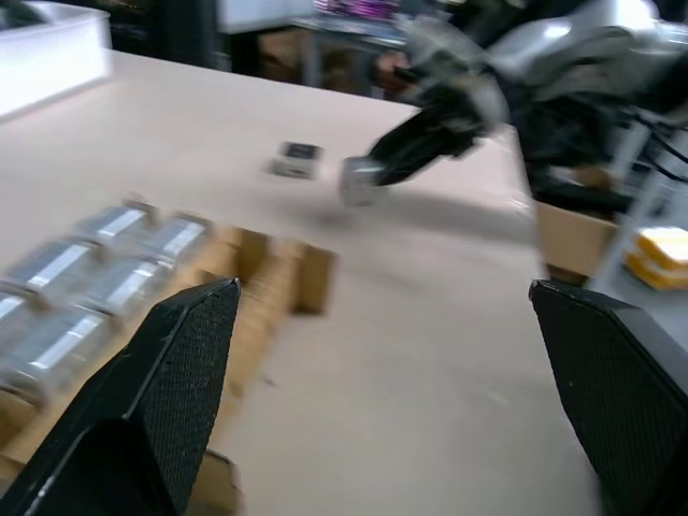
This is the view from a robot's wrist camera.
**Report the depth value at the surface at column 387, row 144. Give it in cm. Format: JSON**
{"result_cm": 36.3}

**From the viewpoint of this shot, is the surface at column 560, row 344 under 13 cm away? Format: JSON**
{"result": true}

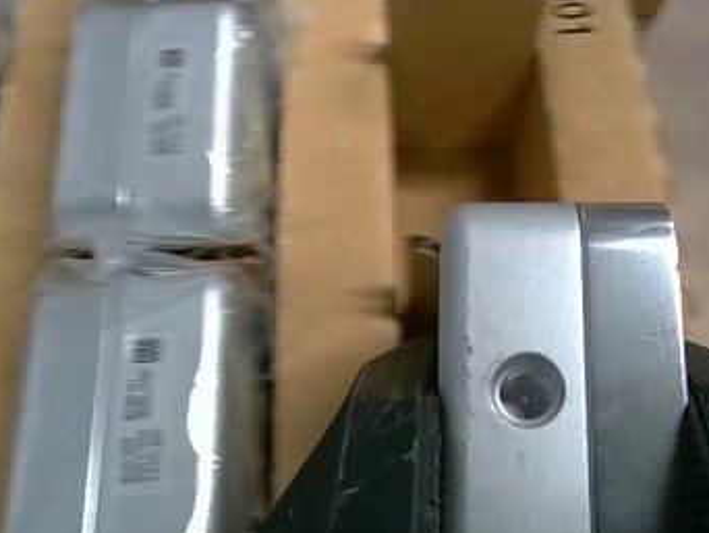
**Report the depth value at the surface at column 506, row 81. Give it in cm. Format: JSON**
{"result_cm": 14.4}

**From the viewpoint of this shot, is the surface at column 222, row 461 under 4 cm away? Format: JSON**
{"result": false}

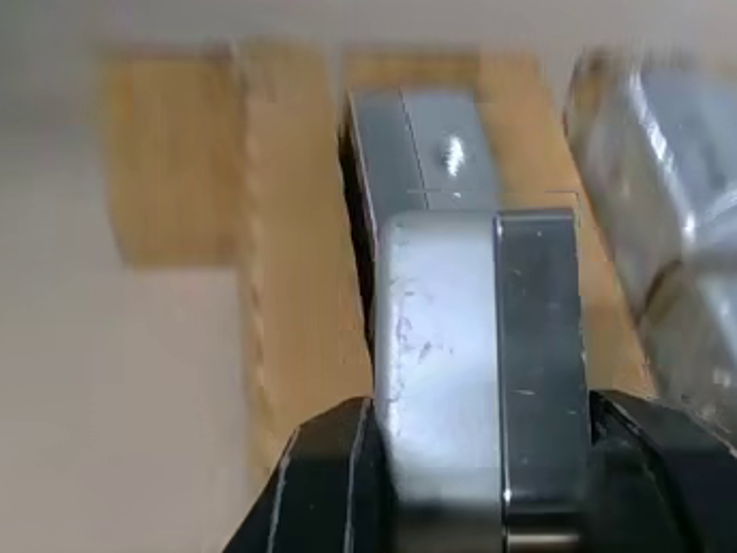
**Report the depth value at the surface at column 551, row 176. Give it in cm. Format: JSON**
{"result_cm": 14.5}

**From the viewpoint of this shot, is the surface at column 412, row 80 under 10 cm away? Format: JSON**
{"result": false}

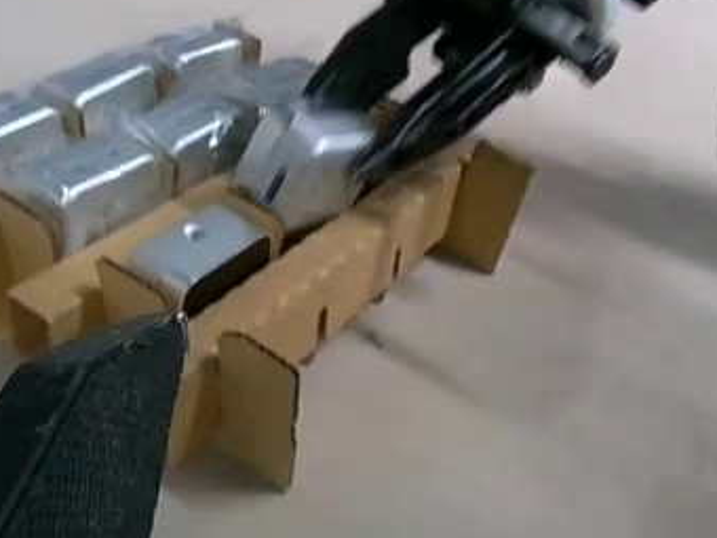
**Report the depth value at the surface at column 610, row 404. Give it in cm. Format: JSON**
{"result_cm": 27.6}

**From the viewpoint of this shot, is the surface at column 235, row 534 under 14 cm away? Format: JSON**
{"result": false}

